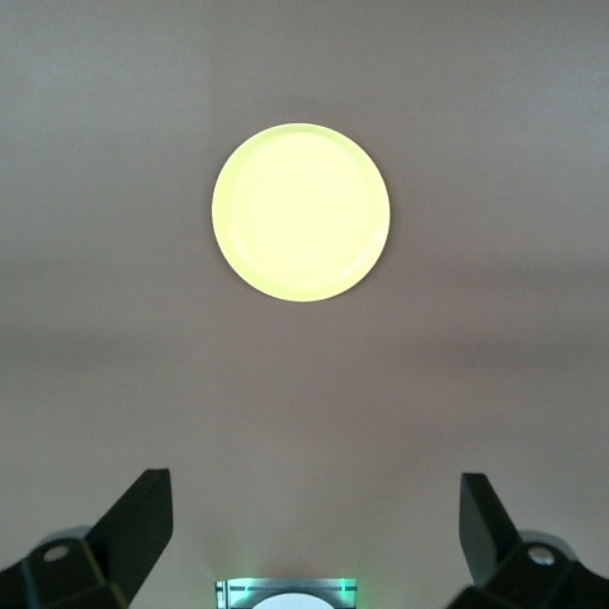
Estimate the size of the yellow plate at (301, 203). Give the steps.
Actual size ≈ 18.6 cm
Edge pixels: (300, 123), (300, 301)
Size in the image = 301 - 123 = 178 px
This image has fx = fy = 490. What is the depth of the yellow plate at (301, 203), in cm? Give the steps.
Distance from the camera = focal length * actual size / size in the image = 490 * 18.6 / 178 = 51.2 cm
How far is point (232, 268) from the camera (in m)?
0.538
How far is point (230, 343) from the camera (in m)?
0.568
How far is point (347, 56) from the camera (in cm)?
48.6
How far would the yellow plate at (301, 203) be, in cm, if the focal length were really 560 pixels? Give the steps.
Distance from the camera = focal length * actual size / size in the image = 560 * 18.6 / 178 = 58.5 cm
